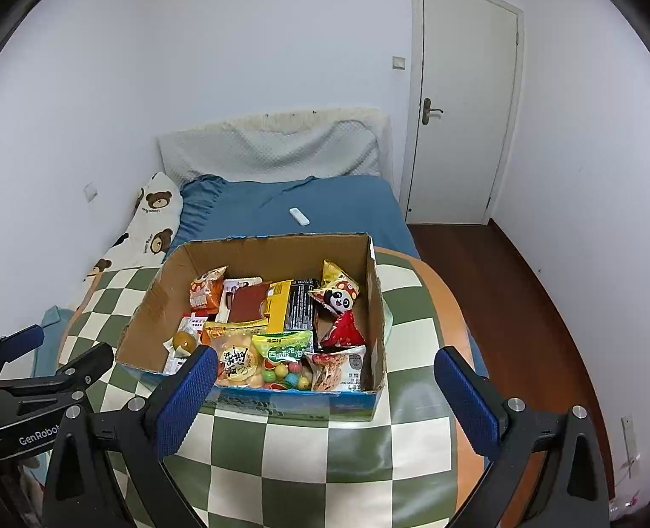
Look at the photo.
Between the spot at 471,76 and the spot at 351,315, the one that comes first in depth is the spot at 351,315.
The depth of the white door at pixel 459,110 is 1.40 m.
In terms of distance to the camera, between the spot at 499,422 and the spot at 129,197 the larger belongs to the spot at 129,197.
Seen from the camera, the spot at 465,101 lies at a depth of 1.35 m.
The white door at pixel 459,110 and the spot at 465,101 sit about 0.09 m from each other.
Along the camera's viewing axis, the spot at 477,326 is 1.30 m out.
